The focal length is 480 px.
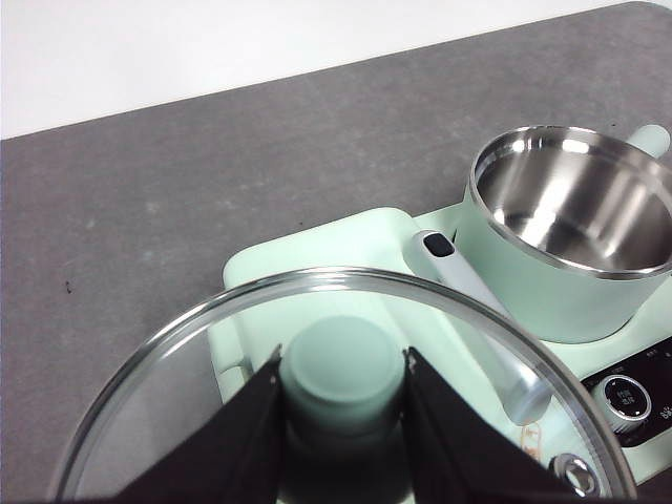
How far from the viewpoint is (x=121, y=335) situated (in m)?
0.424

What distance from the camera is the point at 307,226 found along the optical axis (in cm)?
51.7

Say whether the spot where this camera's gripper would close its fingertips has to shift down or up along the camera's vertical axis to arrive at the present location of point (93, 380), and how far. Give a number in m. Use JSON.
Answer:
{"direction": "down", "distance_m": 0.076}

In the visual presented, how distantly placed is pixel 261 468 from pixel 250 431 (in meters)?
0.010

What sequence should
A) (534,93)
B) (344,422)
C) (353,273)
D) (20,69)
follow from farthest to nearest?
1. (534,93)
2. (20,69)
3. (353,273)
4. (344,422)

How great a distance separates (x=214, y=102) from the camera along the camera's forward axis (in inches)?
26.30

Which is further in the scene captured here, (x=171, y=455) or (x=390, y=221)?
(x=390, y=221)

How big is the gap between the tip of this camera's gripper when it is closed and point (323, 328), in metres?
0.014

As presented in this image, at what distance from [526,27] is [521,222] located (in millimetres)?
575

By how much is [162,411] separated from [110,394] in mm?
17

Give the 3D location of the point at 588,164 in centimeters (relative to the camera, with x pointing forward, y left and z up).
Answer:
(39.4, -20.1, 7.3)

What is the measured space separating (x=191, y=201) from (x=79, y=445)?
0.428 m

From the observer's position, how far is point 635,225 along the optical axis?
1.238ft

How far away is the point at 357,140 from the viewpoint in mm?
619

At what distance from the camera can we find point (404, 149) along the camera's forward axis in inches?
23.94

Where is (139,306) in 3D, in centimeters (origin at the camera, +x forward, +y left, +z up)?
(44.5, 19.0, -5.0)

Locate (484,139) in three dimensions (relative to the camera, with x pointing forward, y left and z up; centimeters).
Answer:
(62.6, -18.4, 14.9)

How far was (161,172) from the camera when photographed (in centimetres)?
56.9

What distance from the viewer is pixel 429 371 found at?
0.104 m

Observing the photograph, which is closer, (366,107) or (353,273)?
(353,273)

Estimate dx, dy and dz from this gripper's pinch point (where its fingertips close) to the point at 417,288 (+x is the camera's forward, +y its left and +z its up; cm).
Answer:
(5.8, -2.7, 1.6)

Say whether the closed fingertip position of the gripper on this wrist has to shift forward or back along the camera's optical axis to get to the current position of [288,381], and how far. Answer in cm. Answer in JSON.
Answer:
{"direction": "back", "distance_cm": 2.0}

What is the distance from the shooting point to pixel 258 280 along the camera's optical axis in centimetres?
17.3

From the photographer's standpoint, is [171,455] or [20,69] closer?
[171,455]

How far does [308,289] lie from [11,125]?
607 millimetres

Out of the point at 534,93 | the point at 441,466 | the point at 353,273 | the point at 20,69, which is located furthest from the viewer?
the point at 534,93

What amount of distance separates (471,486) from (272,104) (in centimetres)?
65.8
